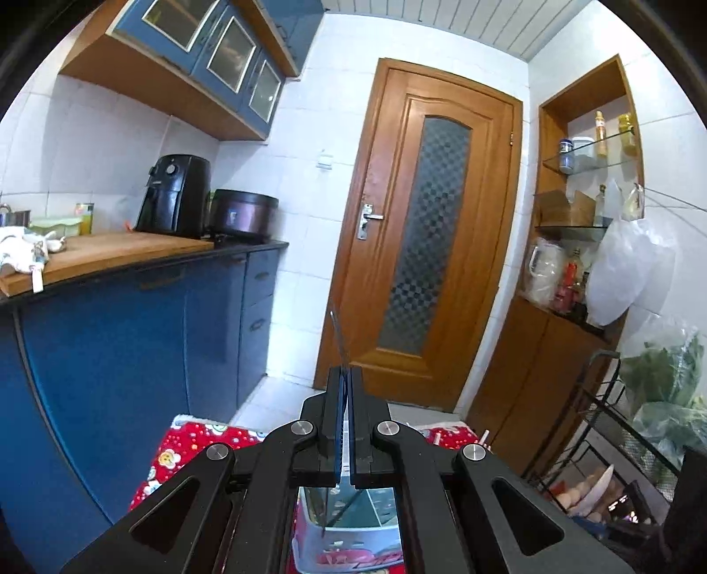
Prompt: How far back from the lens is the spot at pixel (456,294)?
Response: It's roughly 1.35 metres from the lens.

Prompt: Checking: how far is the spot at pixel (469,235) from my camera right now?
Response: Depth: 1.27 metres.

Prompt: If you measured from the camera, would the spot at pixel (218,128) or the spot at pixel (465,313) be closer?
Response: The spot at pixel (218,128) is nearer the lens.

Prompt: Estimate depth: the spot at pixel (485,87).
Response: I'd say 1.04 metres.

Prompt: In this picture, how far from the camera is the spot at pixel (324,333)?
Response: 1.46 metres.

